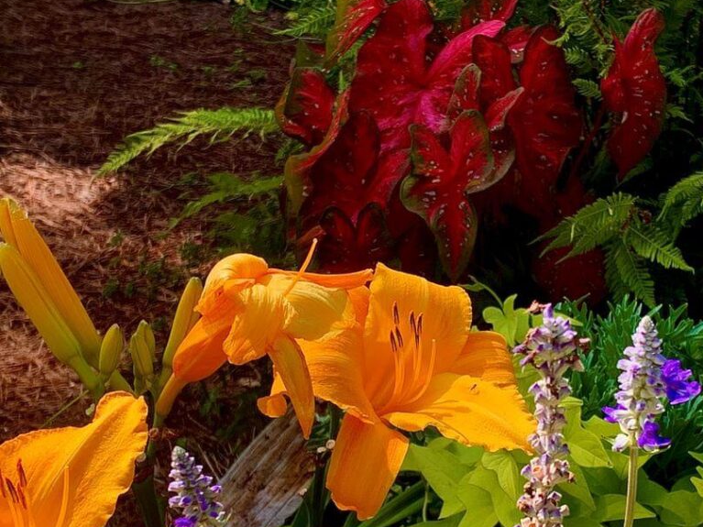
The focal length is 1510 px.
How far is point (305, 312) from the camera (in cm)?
98.4
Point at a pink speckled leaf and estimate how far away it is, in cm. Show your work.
Position in the image: (635, 93)
Opposite edges: (624, 174), (645, 11)
Span in pixels = √((645 − 624)² + (174 − 11)²) = 164 px
Real span ≈ 17.1 cm
Distance from the camera = focal length × real span ÷ span in pixels = 1510 × 17.1 ÷ 164 = 157.4 cm
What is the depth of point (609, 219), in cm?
155.8
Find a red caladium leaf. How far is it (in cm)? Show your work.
Position in the image: (543, 115)
Opposite edges: (536, 202), (549, 26)
Span in pixels = √((549 − 536)² + (202 − 26)²) = 176 px
Real span ≈ 18.6 cm
Distance from the camera = focal length × real span ÷ span in pixels = 1510 × 18.6 ÷ 176 = 159.6 cm
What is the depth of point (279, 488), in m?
1.605
